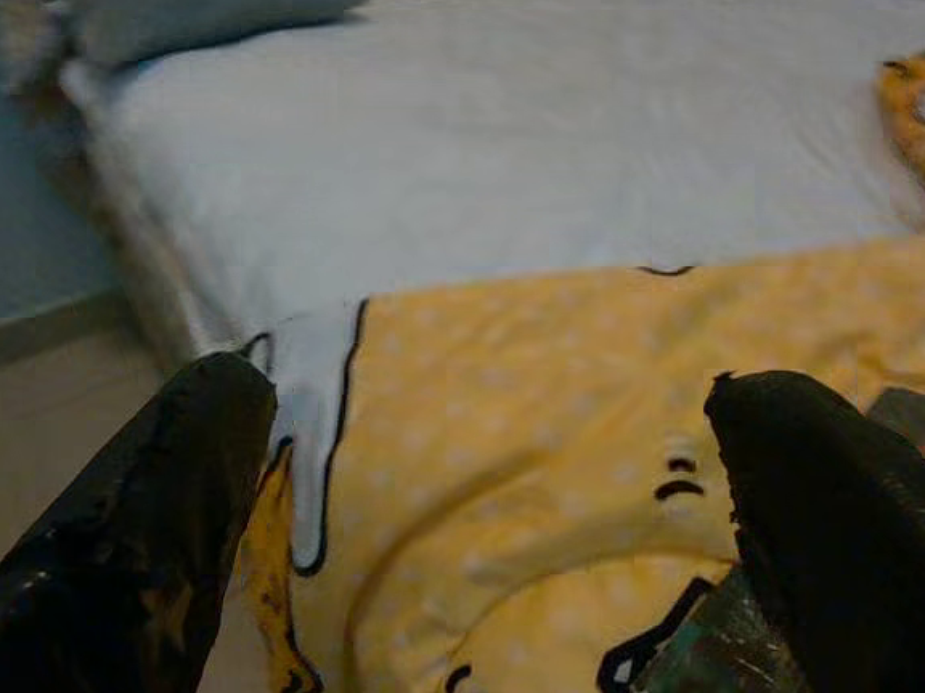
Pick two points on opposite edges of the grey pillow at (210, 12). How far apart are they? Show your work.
Actual size ≈ 35.5 cm
Edge pixels: (68, 12), (342, 12)
Apparent size = 342 − 68 = 274 px
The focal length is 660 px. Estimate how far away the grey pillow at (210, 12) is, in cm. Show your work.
Distance = focal length × actual size / apparent size = 660 × 35.5 / 274 = 85.5 cm
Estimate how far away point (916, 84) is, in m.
0.623
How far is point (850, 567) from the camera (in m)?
0.071
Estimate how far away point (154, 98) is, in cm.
81.3
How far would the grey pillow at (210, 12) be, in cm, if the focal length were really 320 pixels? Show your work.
Distance = focal length × actual size / apparent size = 320 × 35.5 / 274 = 41.5 cm
